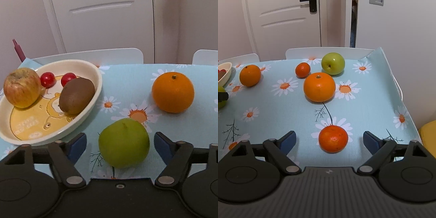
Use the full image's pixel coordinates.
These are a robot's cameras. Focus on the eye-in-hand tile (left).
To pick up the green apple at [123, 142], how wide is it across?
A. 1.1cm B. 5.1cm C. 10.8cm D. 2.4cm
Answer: B. 5.1cm
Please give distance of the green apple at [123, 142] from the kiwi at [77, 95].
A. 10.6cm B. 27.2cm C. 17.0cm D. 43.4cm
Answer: A. 10.6cm
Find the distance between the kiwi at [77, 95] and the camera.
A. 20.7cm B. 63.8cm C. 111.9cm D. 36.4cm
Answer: A. 20.7cm
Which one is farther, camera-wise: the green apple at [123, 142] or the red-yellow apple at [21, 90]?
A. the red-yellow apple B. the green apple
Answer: A. the red-yellow apple
